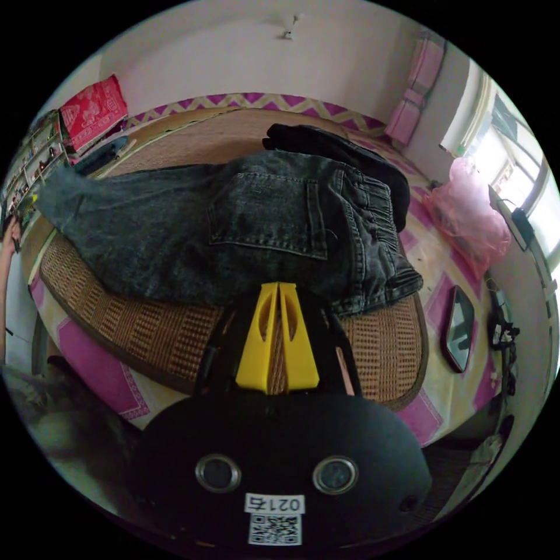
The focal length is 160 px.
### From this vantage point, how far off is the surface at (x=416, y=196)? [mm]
~454 mm

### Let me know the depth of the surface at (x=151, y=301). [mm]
~162 mm

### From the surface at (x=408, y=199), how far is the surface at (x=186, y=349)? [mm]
~481 mm

